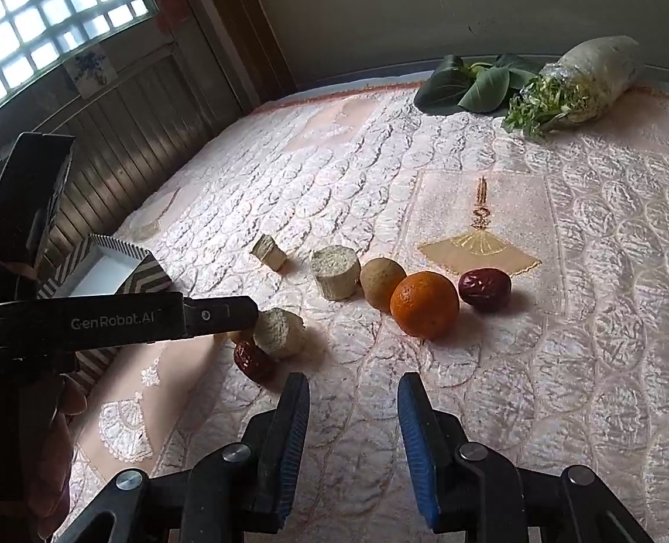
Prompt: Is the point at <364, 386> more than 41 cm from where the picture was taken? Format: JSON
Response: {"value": false}

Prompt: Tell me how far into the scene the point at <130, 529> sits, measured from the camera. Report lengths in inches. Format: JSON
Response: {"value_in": 1.8}

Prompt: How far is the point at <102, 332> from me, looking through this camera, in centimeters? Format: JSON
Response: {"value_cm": 11.0}

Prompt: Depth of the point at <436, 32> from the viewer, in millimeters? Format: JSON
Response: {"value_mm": 541}

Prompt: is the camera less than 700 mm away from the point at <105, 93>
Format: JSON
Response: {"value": true}

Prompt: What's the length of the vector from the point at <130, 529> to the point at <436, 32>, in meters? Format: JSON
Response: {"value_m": 0.733}

